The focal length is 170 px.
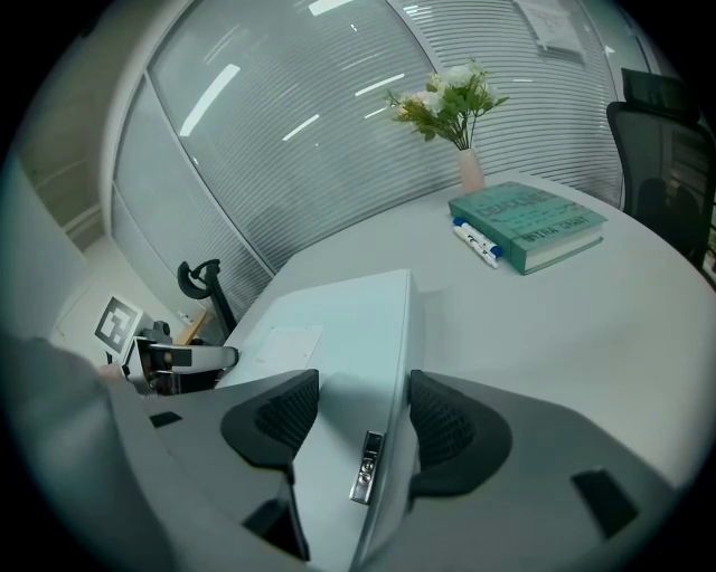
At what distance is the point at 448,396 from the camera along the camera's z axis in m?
0.06

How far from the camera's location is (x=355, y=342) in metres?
0.13

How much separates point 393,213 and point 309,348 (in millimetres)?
548

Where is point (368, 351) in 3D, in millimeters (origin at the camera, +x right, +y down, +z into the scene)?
(6, 43, 108)

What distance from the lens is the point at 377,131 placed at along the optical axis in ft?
1.59

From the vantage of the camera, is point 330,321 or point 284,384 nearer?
point 284,384

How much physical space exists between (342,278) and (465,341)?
10.78 inches

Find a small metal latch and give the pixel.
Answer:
(367, 466)

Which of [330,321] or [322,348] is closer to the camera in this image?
[322,348]

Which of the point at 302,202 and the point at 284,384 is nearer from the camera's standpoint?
the point at 284,384

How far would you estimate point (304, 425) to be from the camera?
7.6 centimetres

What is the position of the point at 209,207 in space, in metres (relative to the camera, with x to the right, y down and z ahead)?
(-0.831, -0.446, 0.708)

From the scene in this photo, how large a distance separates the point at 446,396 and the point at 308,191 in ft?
2.60

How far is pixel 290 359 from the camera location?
0.478 ft

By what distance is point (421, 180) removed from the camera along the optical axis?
22.66 inches

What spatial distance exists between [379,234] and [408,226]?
0.09m

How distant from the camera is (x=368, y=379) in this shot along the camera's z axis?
0.10 meters

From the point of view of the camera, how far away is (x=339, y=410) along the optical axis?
0.291ft
